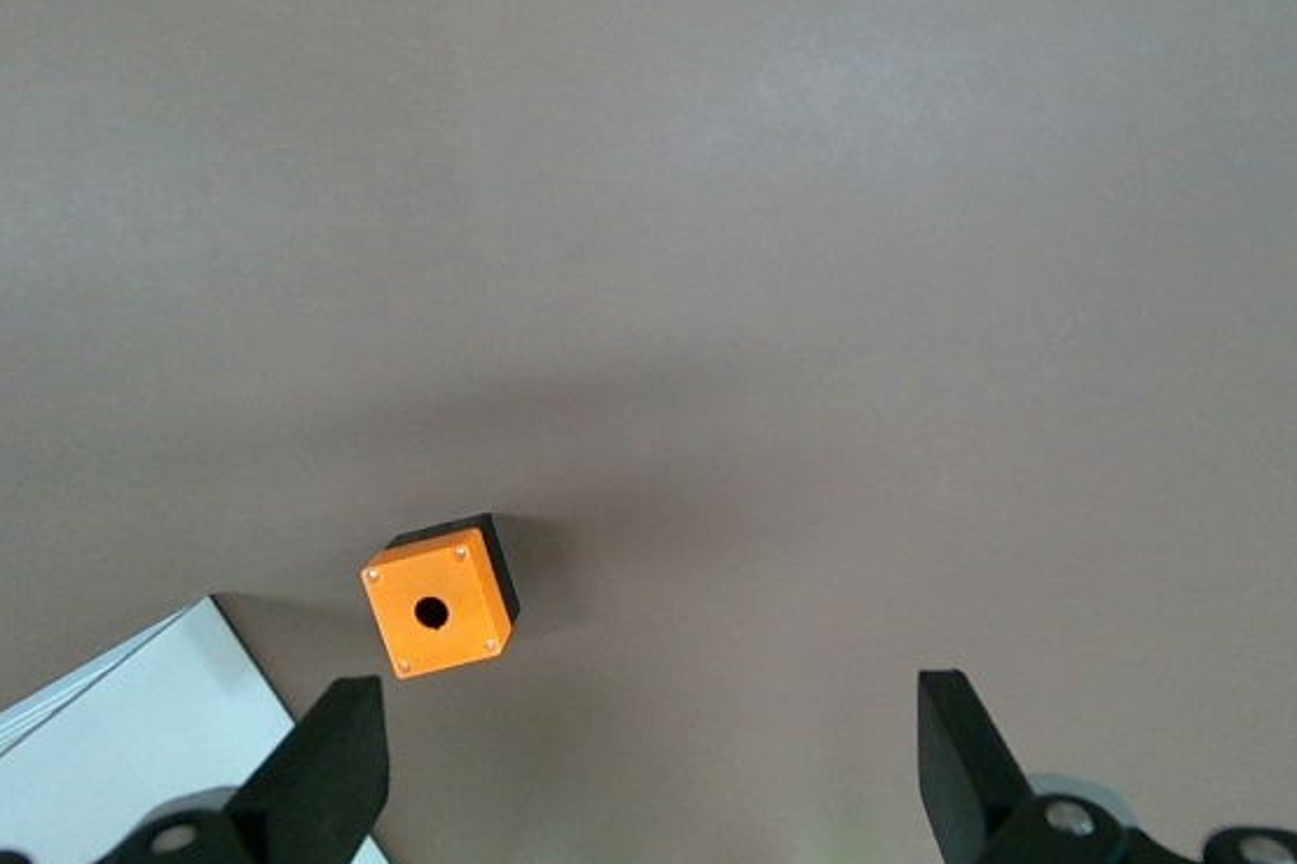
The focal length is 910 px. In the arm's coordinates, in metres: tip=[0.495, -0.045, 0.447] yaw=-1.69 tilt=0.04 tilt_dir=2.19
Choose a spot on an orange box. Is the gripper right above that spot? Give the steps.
Orange box: at (438, 586)
Going straight down, the gripper lands at: (710, 349)
Gap right in the picture ≈ -0.173 m
Gap up in the picture ≈ -0.141 m
Picture right, in the arm's axes = (cos(yaw), sin(yaw)) = (cos(-1.69), sin(-1.69)) = (-0.119, -0.993)
Picture up, in the arm's axes = (-sin(yaw), cos(yaw)) = (0.993, -0.119)
Move = gap right * picture right + gap up * picture up = -0.173 * (-0.119, -0.993) + (-0.141) * (0.993, -0.119) = (-0.119, 0.189) m
New position = tip + move = (0.495, -0.045) + (-0.119, 0.189) = (0.376, 0.144) m
Length of the move = sqrt((-0.119)^2 + 0.189^2) = 0.223 m
Lined up (within 0.02 m)? 0.223 >= 0.02, so no
